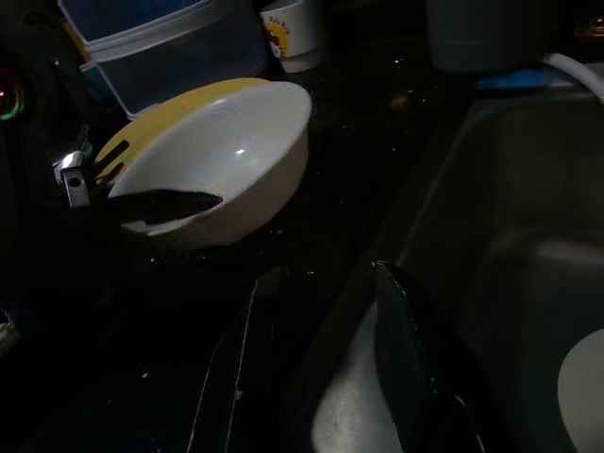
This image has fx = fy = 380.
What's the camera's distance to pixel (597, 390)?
29.8cm

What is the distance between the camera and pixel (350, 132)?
33.0cm

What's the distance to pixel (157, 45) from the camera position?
44.0cm

